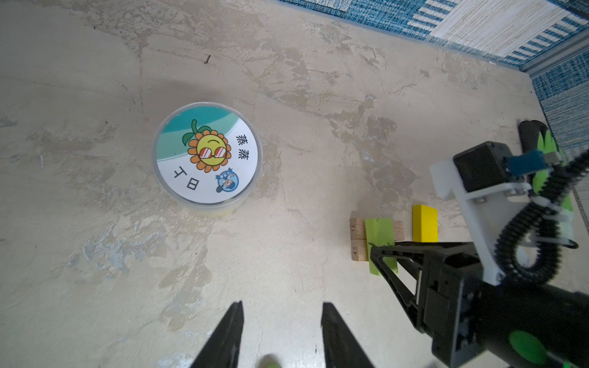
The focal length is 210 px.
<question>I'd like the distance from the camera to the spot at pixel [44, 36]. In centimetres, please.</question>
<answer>22.8cm</answer>
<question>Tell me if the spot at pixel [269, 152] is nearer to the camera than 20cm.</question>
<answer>no</answer>
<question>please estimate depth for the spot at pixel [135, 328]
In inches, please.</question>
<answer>7.5in</answer>
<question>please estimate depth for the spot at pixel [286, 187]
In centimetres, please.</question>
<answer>26.5cm</answer>
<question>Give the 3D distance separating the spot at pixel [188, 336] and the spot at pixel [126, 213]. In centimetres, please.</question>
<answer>12.9cm</answer>
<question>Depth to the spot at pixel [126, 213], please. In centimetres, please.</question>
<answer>20.9cm</answer>
